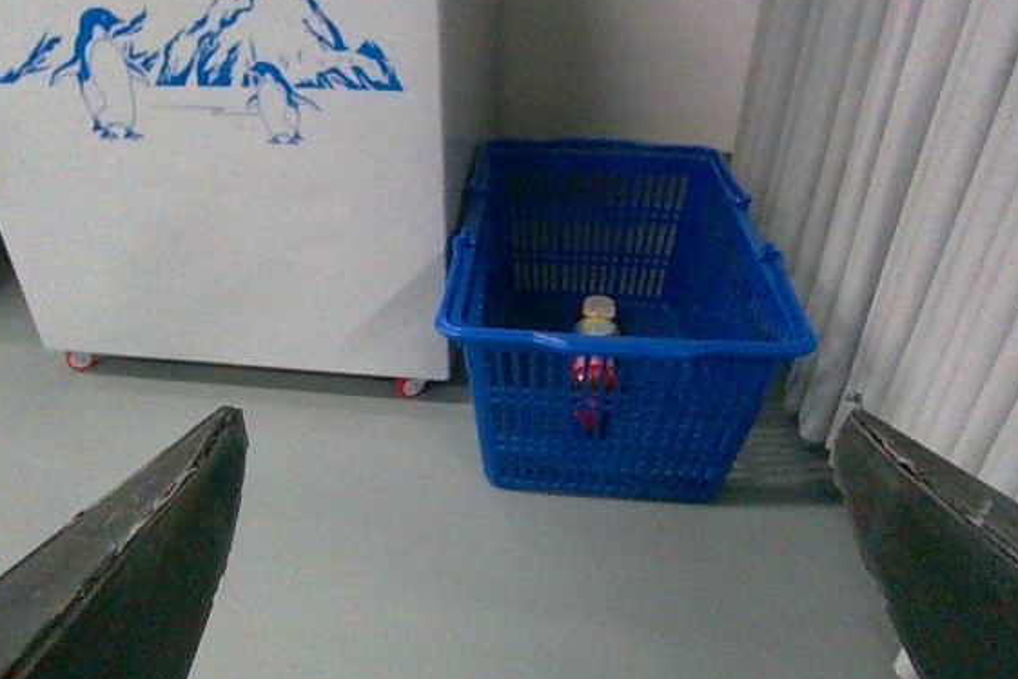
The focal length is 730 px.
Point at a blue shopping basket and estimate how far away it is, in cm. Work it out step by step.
Position in the image: (677, 411)
Edge pixels: (442, 305), (813, 334)
Span in the image = √((813 - 442)² + (334 - 305)²) = 372 px
True span ≈ 33.1 cm
Depth = focal length × true span / span in the image = 730 × 33.1 / 372 = 65.0 cm
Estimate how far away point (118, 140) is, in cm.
74.9
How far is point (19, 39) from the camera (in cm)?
70.1
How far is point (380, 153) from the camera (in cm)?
73.4
